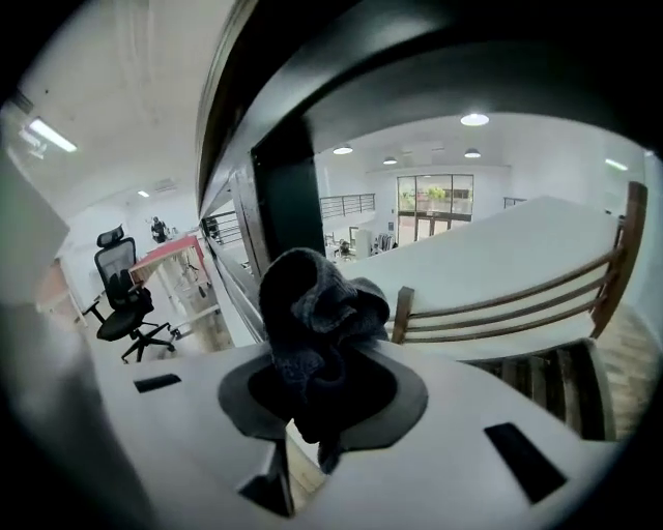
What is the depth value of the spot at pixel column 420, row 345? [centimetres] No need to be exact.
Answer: 164 centimetres
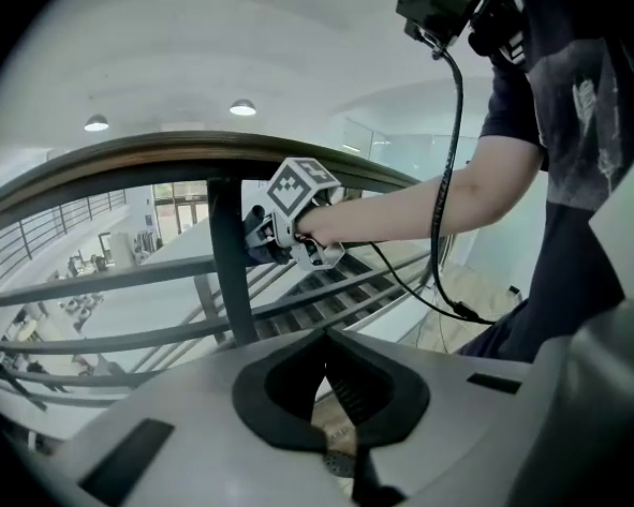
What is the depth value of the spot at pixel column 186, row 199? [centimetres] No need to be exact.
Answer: 564 centimetres
